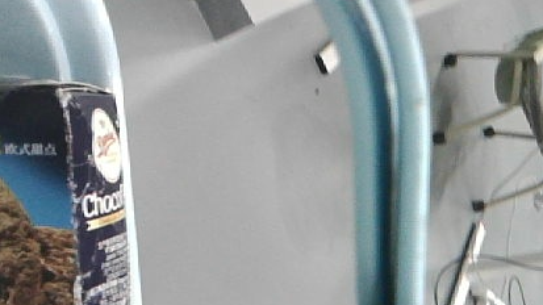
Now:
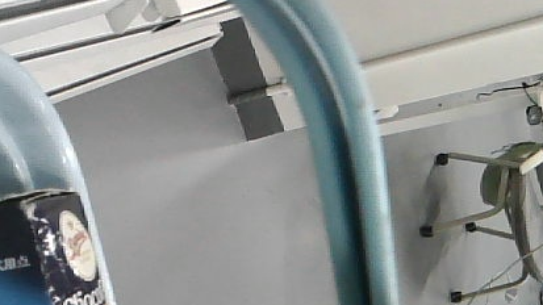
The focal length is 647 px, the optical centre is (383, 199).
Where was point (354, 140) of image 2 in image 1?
moved
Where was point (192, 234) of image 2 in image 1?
[162, 146]
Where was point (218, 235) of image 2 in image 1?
[194, 147]
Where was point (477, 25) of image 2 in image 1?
out of view
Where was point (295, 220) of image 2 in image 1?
[284, 128]
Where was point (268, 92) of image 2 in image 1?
out of view
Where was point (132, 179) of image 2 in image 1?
hidden
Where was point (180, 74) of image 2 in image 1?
out of view
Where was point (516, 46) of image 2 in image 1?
out of view
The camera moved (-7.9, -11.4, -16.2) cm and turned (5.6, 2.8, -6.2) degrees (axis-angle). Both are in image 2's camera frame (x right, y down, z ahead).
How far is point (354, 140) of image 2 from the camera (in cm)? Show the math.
Same point in image 1: it moved, so can't triangulate
Depth by eye ≈ 9.0 cm
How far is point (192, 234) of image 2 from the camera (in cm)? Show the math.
Same point in image 1: (162, 146)
Lens distortion: small
With the camera's turn undone = (162, 146) rotated by (-5.6, -2.8, 6.2) degrees = (131, 183)
Shift in x = 131 - 192 = -61 px
Pixels from centre = 131 - 383 = -252 px
Depth = (focal length · move right - pixels from centre · move ahead) / shift = (647 · (-7.9) - (-252) · (-16.2)) / (-61) = (-5111.3 - 4082.4) / (-61) = -9193.7 / (-61) = 150.7 cm
